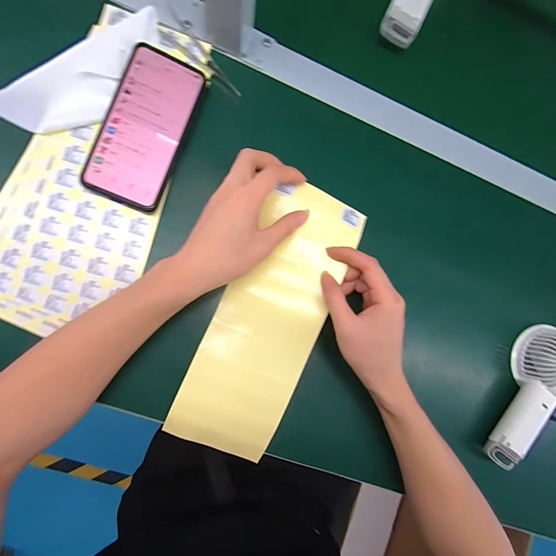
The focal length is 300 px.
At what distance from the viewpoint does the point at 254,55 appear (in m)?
0.361

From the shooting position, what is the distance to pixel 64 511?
989 millimetres

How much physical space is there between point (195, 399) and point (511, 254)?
49.2 centimetres

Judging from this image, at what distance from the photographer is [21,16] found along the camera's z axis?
426 mm

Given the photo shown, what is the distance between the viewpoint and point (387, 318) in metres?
0.274

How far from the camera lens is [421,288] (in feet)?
2.003

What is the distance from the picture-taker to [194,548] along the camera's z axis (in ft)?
1.185

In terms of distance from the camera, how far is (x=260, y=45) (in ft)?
1.194

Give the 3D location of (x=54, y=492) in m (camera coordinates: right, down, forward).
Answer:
(-0.767, 0.742, 0.986)

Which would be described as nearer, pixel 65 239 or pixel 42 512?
pixel 65 239

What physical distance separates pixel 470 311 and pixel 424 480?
0.322m

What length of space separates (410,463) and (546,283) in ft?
1.043

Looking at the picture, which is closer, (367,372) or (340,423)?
(367,372)

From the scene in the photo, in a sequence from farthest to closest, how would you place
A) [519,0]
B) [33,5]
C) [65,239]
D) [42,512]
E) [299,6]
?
[42,512] → [519,0] → [299,6] → [33,5] → [65,239]

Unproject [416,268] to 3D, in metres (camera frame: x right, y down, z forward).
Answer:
(0.287, -0.015, 0.628)

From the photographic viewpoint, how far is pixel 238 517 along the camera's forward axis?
391mm

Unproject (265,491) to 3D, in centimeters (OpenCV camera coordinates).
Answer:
(-1.6, 30.8, 40.8)

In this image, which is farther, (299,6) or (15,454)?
(299,6)

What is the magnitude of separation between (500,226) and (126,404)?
573 mm

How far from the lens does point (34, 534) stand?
921mm

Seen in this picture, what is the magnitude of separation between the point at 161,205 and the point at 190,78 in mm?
134

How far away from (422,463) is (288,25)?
0.894m

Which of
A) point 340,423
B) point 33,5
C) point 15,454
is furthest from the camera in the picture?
point 33,5
